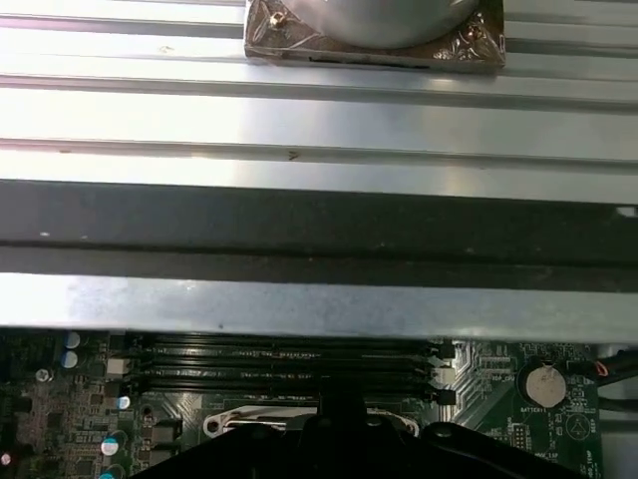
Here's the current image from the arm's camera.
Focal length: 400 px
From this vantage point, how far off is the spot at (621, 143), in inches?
9.4 inches.
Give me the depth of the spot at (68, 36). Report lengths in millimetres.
240 millimetres.
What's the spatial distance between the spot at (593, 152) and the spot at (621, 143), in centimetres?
1.9 centimetres.
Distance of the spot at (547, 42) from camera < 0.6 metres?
Yes.
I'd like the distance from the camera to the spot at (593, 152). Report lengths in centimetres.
23.9 centimetres.
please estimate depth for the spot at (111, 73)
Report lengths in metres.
0.238 metres.
